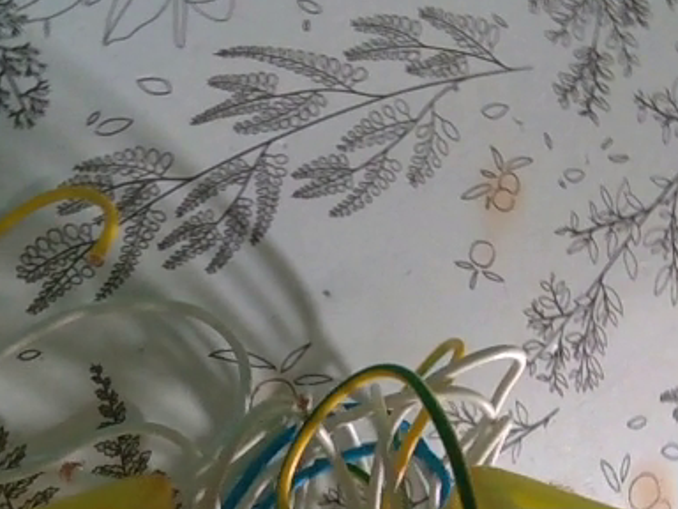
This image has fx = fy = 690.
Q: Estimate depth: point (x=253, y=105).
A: around 4.9 inches
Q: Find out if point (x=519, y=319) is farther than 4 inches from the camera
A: yes
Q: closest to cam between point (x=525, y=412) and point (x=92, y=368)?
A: point (x=92, y=368)
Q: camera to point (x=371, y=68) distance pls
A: around 5.3 inches
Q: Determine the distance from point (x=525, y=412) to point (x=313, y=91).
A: around 3.0 inches
